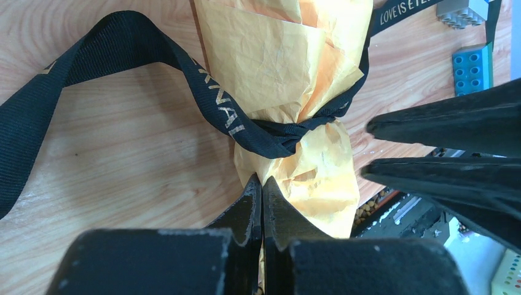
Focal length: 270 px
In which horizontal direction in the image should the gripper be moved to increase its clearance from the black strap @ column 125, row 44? right
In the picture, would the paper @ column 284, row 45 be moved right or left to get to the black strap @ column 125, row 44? left
